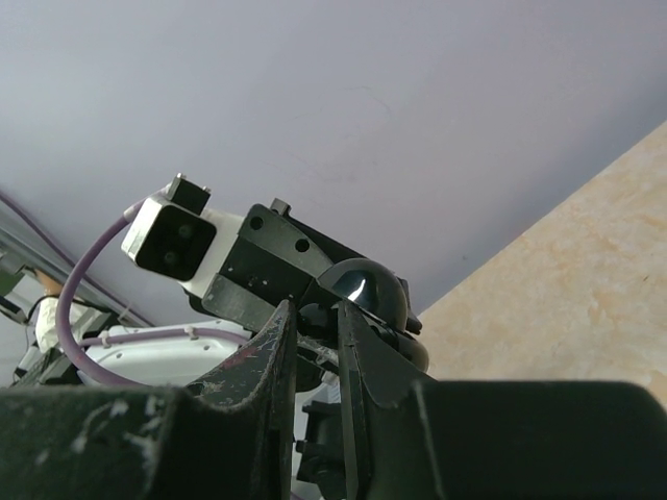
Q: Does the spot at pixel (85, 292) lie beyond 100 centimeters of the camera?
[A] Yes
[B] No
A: B
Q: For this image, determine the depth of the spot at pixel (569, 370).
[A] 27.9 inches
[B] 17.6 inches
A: B
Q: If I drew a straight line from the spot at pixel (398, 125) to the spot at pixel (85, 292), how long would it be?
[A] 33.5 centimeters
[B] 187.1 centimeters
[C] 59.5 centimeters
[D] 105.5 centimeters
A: C
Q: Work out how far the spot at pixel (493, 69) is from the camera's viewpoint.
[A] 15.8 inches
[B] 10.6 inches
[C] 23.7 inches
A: C
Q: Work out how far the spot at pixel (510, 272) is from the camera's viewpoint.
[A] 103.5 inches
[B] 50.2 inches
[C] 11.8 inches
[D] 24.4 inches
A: D
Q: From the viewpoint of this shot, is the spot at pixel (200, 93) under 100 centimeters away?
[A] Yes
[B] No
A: A
